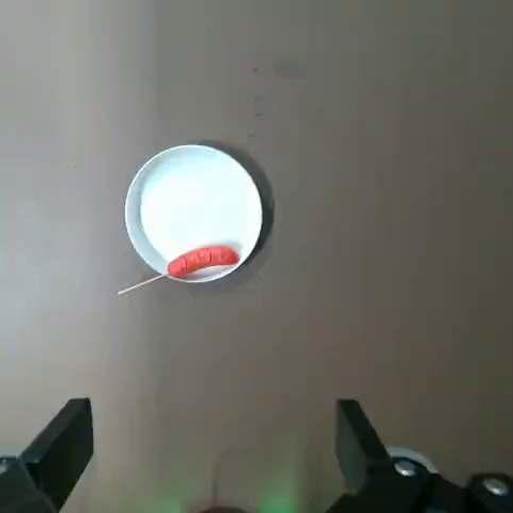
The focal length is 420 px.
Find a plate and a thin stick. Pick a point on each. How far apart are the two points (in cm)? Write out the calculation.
Plate: at (191, 197), depth ≈ 56.7 cm
Thin stick: at (154, 278), depth ≈ 59.6 cm
Gap in the image plane ≈ 12.6 cm
Depth gap = 59.6 - 56.7 = 2.9 cm
Distance = sqrt(gap in the image plane^2 + depth gap^2) = sqrt(12.6^2 + 2.9^2) = 12.9 cm
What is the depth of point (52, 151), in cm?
56.8
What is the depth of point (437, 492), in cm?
9.2
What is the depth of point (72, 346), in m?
0.63
